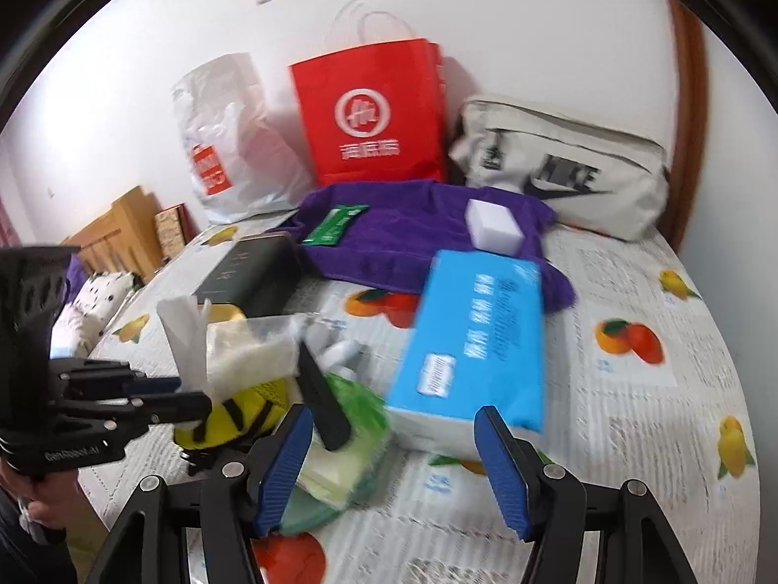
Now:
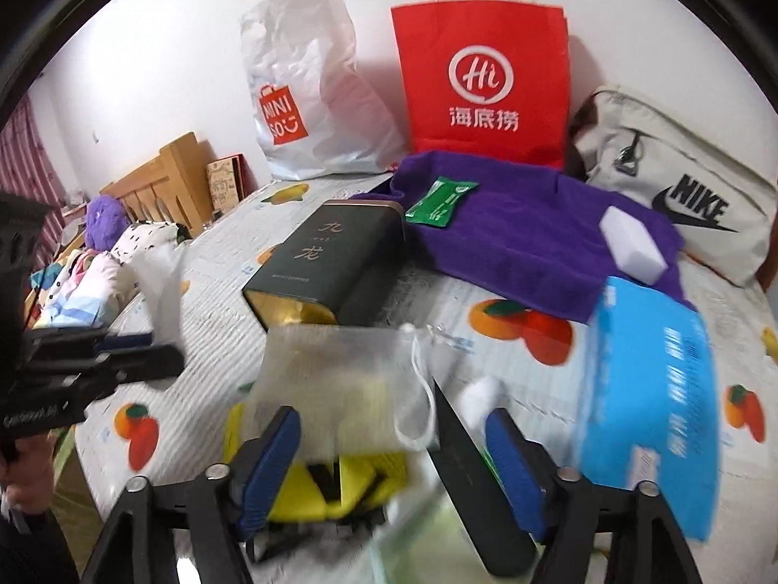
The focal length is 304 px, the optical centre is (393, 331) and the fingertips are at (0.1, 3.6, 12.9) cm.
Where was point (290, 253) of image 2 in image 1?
[214, 277]
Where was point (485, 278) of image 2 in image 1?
[355, 275]
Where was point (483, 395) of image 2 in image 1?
[340, 349]
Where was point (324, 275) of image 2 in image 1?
[235, 287]
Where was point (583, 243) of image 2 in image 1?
[449, 235]
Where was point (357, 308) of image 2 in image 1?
[259, 309]
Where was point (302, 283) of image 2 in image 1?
[221, 294]
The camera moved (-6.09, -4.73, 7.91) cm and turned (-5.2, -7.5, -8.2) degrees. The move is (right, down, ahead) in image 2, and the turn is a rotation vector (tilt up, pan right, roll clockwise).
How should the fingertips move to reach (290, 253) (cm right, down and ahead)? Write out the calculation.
Same point in image 1: (214, 277)
Lens distortion: too large to triangulate
Depth by eye: about 20.1 cm
Right of the camera: about -7.3 cm
Down from the camera: about -5.5 cm
Offset = (right, down, depth) - fingertips = (-7.3, -5.5, 20.1) - (0.1, 3.6, 12.9) = (-7.4, -9.1, 7.2) cm
Between the fingers? no
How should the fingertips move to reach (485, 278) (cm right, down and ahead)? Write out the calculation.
Same point in image 1: (355, 275)
Lens distortion: small
Without the rotation = (355, 275) rotated by (5.2, 7.5, 8.2) degrees = (405, 244)
Disparity in x = 405 - 485 = -80 px
Pixels from centre = 405 - 393 = 12 px
Depth = (focal length * move right - pixels from centre * move ahead) / disparity = (304 * (-6.09) - 12 * 7.91) / (-80) = (-1851.36 - 94.92) / (-80) = -1946.28 / (-80) = 24.3 cm
Right of the camera: about 7.6 cm
Down from the camera: about -4.4 cm
Offset = (right, down, depth) - fingertips = (7.6, -4.4, 24.3) - (0.1, 3.6, 12.9) = (7.5, -8.0, 11.4) cm
Between the fingers? no
